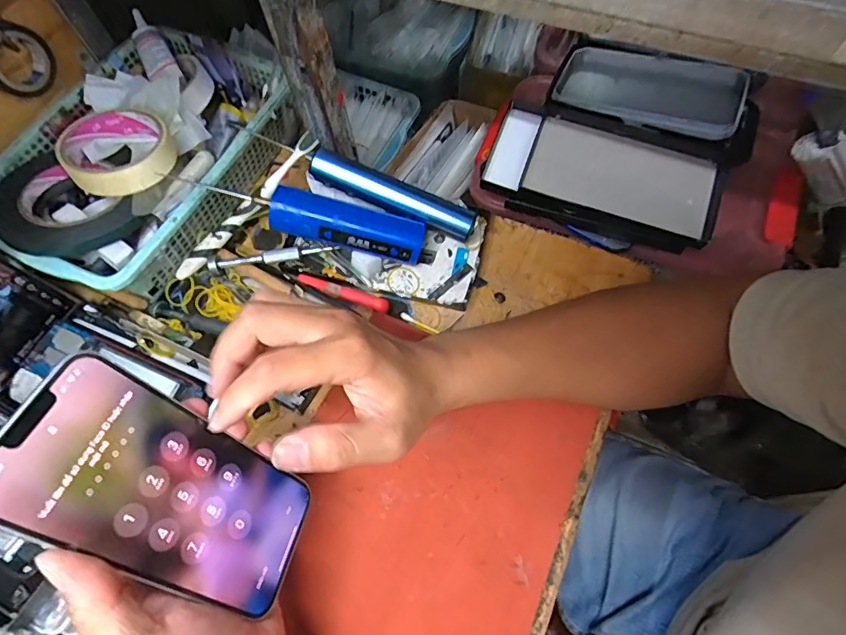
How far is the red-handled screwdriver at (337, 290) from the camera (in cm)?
42.8
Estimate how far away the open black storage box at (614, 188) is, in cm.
47.1
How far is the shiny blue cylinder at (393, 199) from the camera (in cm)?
43.5
